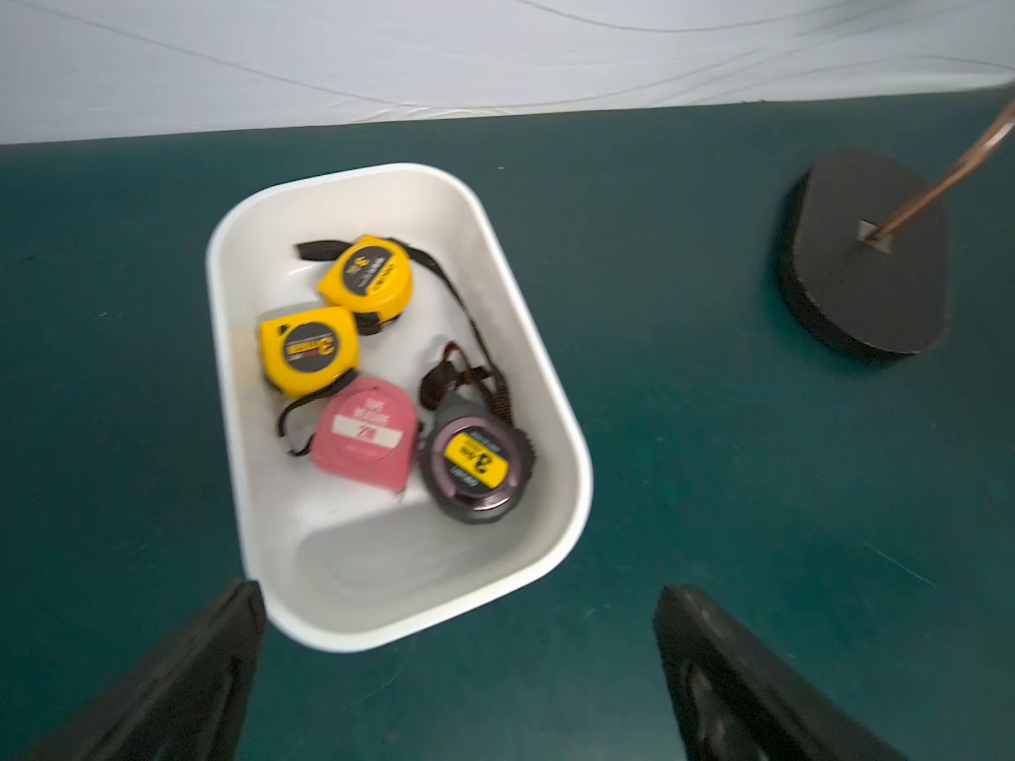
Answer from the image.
Do you know how wide the white smooth plastic storage box is?
A: 3.1 inches B: 6.5 inches C: 0.7 inches D: 1.5 inches
Answer: B
How far away from the viewer does the white smooth plastic storage box sit?
A: 9.5 inches B: 13.6 inches C: 19.4 inches D: 27.6 inches
Answer: A
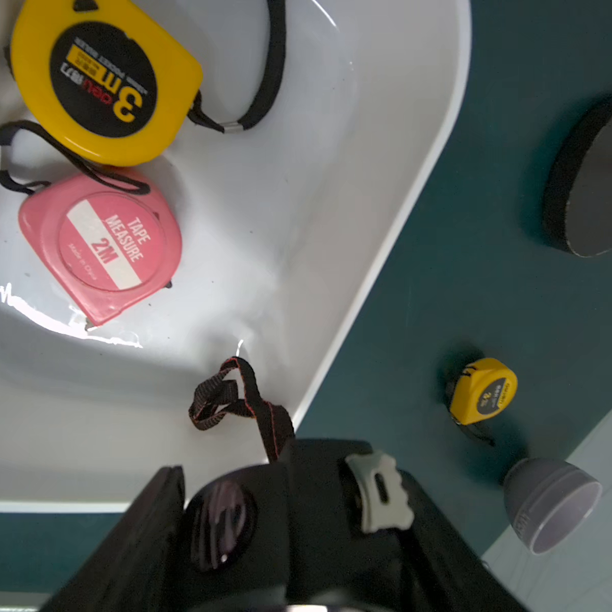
Do you know how wide the small yellow tape measure at pixel (x=485, y=389) is?
A: 2.5 inches B: 6.6 inches C: 4.0 inches
Answer: A
How far away from the viewer does the black woven strap at pixel (x=216, y=402) sit?
A: 12.5 inches B: 21.0 inches C: 4.4 inches D: 7.5 inches
Answer: D
